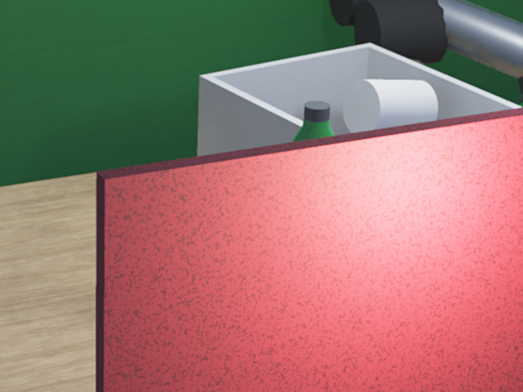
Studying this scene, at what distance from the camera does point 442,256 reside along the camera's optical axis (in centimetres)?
177.2

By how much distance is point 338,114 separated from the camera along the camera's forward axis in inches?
100.90

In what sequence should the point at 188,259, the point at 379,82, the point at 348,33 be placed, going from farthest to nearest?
the point at 348,33
the point at 379,82
the point at 188,259

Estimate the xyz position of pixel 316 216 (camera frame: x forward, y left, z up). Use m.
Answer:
(1.680, -0.052, -0.020)

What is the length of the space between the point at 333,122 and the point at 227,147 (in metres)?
0.238

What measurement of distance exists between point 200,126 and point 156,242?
83.3 centimetres

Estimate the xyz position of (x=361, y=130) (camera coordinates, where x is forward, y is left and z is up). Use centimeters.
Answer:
(236.4, -13.4, 8.8)

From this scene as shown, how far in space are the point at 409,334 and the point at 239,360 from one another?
194 millimetres

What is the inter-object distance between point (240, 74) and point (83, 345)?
0.490m

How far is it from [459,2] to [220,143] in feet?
1.658

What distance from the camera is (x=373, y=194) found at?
5.586 ft

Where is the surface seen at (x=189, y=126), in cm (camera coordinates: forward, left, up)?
(281.0, 11.5, 11.0)

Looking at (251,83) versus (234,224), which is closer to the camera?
(234,224)

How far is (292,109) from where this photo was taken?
250.7 cm

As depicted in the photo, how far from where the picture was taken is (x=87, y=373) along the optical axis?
207.0cm

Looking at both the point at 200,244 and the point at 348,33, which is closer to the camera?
the point at 200,244

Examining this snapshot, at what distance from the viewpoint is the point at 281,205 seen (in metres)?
1.656

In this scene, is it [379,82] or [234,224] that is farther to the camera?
[379,82]

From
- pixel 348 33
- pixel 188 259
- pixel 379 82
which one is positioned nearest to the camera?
pixel 188 259

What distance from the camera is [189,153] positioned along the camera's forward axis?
2828mm

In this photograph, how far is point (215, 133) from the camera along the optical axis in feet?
7.875

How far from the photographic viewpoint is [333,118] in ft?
8.397

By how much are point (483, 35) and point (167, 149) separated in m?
0.536
